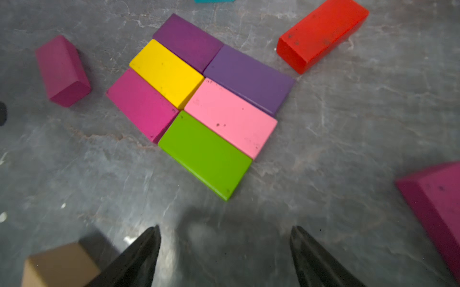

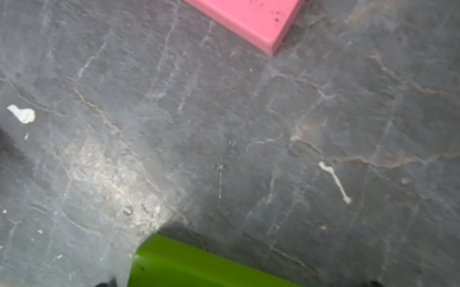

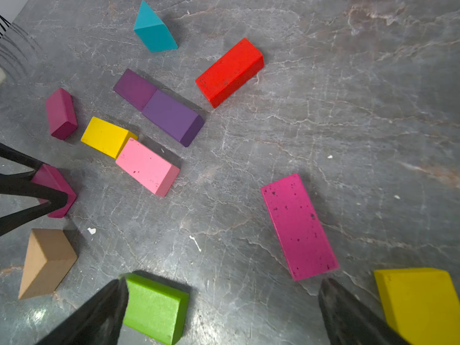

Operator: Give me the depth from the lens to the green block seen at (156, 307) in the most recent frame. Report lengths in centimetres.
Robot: Approx. 14.7 cm.
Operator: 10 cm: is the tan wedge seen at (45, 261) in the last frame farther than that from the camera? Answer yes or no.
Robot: Yes.
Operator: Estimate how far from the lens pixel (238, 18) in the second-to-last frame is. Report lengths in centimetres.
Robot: Approx. 8.4 cm.
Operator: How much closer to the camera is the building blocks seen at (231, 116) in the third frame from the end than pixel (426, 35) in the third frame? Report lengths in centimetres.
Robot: 4.9 cm.
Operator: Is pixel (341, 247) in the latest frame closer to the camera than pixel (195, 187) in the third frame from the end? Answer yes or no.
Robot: No.
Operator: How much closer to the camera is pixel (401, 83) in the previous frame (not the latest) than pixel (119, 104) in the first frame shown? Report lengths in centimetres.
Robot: 3.2 cm.
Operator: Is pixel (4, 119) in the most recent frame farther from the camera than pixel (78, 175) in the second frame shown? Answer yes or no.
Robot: Yes.
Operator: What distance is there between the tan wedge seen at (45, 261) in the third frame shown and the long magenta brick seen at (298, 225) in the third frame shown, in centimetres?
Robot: Approx. 21.2 cm.
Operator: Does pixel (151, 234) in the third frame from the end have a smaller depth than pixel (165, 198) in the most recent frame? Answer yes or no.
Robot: Yes.
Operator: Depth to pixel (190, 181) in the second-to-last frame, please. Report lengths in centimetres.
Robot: Approx. 10.5 cm.
